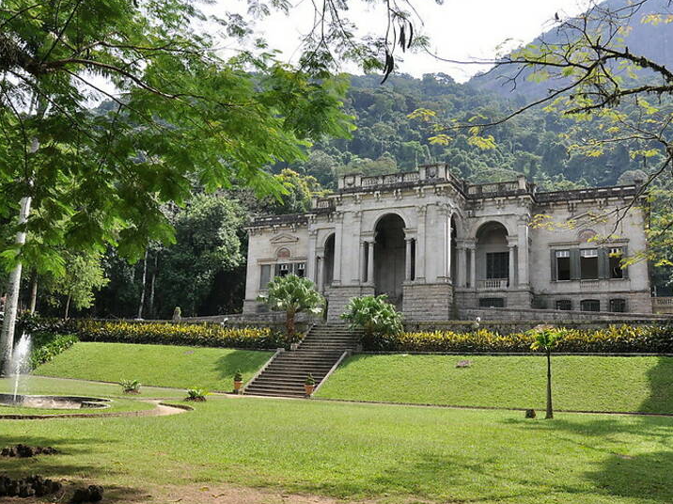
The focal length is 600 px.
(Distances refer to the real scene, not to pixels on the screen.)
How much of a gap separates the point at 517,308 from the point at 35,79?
26872mm

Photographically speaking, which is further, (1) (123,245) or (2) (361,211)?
(2) (361,211)

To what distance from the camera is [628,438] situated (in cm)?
1115

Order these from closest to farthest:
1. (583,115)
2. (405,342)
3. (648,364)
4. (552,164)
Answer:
(583,115) → (648,364) → (405,342) → (552,164)

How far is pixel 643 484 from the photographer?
689 cm

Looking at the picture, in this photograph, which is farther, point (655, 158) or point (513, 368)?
point (655, 158)

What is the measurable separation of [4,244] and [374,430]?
6990 millimetres

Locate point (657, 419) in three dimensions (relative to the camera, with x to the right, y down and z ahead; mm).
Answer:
(7982, 4173, 15030)

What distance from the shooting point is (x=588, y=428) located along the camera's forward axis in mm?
12635

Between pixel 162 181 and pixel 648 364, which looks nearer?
pixel 162 181

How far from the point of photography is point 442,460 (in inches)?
316

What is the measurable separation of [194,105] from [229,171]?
108cm

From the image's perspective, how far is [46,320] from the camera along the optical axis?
34.0 metres

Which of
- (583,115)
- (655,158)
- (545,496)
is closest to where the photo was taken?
(545,496)

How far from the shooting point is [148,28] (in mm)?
7626

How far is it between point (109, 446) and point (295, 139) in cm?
503

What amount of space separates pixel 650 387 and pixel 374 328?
11.3 m

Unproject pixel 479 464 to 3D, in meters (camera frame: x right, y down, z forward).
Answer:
(1.85, 2.74, 7.80)

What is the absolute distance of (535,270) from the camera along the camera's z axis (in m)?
35.1

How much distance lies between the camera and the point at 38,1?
7.07 m

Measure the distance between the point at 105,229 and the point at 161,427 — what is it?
4138 millimetres

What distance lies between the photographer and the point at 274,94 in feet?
23.0

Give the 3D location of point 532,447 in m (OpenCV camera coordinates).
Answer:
(3.07, 3.06, 9.48)
